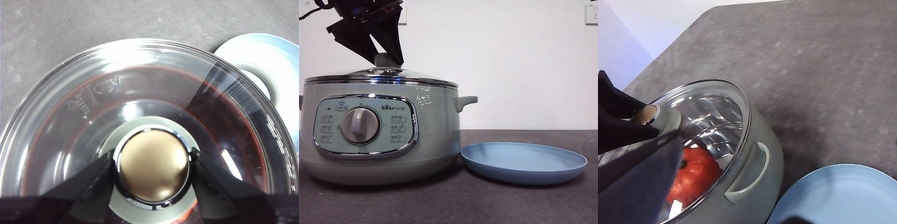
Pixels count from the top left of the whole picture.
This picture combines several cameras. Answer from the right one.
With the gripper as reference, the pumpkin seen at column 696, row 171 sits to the left.
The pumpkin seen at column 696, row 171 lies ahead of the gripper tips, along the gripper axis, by 22.4 centimetres.
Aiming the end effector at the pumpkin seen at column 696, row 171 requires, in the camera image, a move down.
